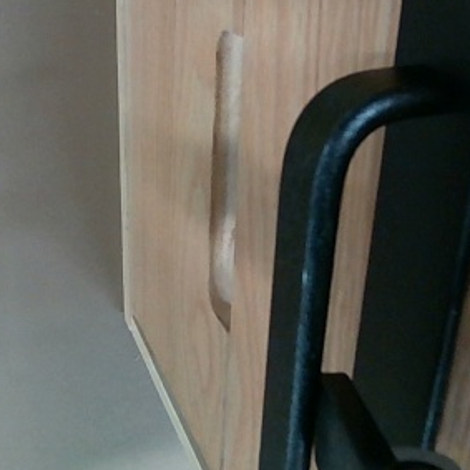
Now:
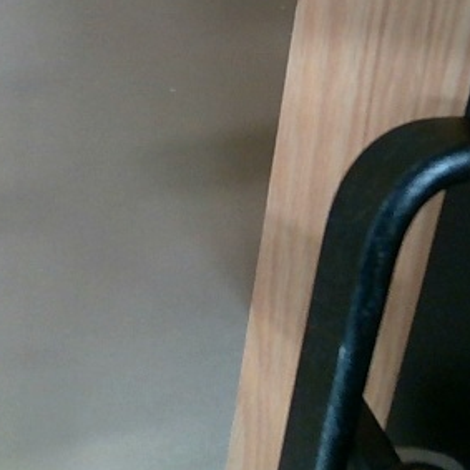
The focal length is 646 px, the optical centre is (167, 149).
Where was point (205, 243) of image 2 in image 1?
[46, 234]
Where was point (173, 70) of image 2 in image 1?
out of view
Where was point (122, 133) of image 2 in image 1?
out of view
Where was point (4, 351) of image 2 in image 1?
out of view
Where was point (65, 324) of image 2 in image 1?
out of view
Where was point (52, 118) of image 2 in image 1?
out of view
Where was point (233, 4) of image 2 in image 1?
out of view
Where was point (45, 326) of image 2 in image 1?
out of view
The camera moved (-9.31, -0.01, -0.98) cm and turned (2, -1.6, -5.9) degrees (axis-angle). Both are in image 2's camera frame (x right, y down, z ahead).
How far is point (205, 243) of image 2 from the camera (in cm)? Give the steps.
Match in image 1: (46, 234)
Lens distortion: small
Corrected for the turn = (46, 234) rotated by (-2, 1.6, 5.9) degrees = (55, 245)
Parallax in x = 55 - 205 = -150 px
Pixels from centre = 55 - 167 = -112 px
Depth = (focal length * move right - pixels from centre * move ahead) / parallax = (646 * (-9.31) - (-112) * (-0.98)) / (-150) = (-6014.26 - 109.76) / (-150) = -6124.02 / (-150) = 40.8 cm
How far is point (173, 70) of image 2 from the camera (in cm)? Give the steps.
Match in image 1: out of view, so can't triangulate
Depth by eye ≈ 36.3 cm
